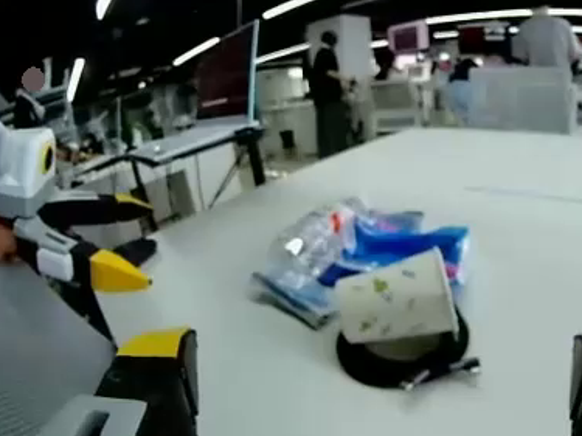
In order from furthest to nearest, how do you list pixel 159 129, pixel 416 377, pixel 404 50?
1. pixel 159 129
2. pixel 404 50
3. pixel 416 377

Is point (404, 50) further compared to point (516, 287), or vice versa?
point (404, 50)

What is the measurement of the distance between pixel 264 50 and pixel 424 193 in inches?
216.76

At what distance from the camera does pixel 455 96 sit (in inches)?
86.09

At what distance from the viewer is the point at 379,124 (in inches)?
116.90

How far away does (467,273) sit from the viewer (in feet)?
1.019

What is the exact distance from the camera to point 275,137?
5055mm

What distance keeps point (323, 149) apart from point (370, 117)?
683mm

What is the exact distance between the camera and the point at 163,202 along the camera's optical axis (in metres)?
2.108

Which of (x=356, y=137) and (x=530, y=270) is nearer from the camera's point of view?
(x=530, y=270)

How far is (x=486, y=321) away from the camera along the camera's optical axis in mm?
240

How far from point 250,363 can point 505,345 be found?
0.215 m

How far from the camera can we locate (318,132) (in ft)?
12.657

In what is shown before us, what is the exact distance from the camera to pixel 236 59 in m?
0.741

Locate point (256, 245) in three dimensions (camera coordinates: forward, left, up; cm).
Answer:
(48.9, 5.2, -4.1)

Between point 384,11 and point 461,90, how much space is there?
152.95 inches

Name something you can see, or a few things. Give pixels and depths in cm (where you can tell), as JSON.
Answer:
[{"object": "cup", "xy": [399, 297], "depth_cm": 21.1}, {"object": "bottle", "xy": [306, 252], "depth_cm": 34.3}, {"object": "cable", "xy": [404, 370]}]

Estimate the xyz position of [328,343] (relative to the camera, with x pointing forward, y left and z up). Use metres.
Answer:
(0.275, -0.028, -0.111)
